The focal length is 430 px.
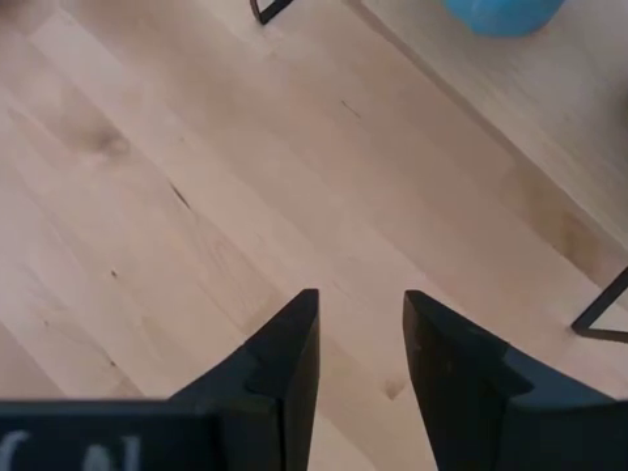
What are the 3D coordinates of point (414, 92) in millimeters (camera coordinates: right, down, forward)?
(93, -132, 385)

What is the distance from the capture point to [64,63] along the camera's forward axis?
419mm

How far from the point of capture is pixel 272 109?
1.290 ft

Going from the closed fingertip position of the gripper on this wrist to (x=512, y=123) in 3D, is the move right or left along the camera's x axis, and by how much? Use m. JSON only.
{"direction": "right", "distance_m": 0.090}

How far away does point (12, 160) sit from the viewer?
0.405 metres

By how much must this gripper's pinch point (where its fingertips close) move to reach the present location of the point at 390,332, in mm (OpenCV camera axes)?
(48, 62, 238)

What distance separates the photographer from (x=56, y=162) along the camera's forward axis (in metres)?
0.401

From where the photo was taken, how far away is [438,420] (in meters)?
0.084

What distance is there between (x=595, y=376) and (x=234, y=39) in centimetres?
43.5

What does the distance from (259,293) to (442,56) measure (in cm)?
23.1

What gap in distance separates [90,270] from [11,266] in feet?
0.246

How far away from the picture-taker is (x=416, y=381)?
9.6 centimetres

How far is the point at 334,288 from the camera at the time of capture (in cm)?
35.8

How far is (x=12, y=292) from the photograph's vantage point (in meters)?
0.383

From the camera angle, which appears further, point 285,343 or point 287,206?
point 287,206

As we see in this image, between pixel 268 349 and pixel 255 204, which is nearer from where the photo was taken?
pixel 268 349

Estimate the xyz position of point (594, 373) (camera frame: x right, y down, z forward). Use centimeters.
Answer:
(22.6, 11.1, 32.6)

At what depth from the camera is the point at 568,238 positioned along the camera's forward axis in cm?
34.8

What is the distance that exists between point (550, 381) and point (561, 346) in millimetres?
327

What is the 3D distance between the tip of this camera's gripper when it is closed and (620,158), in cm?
18.7

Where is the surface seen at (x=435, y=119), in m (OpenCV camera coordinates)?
(0.110, -0.105, 0.379)

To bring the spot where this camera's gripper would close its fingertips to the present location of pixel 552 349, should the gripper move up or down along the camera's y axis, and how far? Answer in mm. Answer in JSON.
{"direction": "down", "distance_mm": 75}

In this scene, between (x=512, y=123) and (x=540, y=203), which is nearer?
(x=512, y=123)

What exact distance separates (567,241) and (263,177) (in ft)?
0.882

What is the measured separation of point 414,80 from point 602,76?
18.7 cm

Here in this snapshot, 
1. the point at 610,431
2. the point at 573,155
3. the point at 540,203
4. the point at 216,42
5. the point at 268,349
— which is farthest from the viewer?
the point at 216,42

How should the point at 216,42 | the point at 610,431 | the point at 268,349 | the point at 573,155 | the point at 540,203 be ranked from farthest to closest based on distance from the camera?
the point at 216,42 → the point at 540,203 → the point at 573,155 → the point at 268,349 → the point at 610,431
